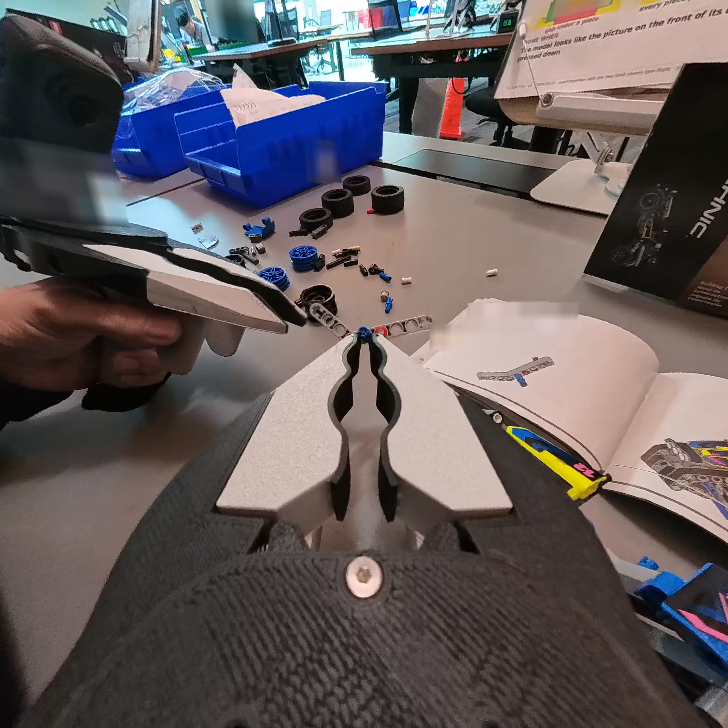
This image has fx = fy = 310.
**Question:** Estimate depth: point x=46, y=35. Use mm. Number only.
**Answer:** 139

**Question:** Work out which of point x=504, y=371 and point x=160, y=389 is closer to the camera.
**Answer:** point x=504, y=371

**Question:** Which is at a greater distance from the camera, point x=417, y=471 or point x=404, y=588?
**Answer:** point x=417, y=471

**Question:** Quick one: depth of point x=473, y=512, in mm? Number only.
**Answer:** 63

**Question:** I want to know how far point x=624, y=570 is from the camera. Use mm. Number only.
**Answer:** 109

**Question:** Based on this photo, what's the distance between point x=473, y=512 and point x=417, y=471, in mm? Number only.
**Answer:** 14

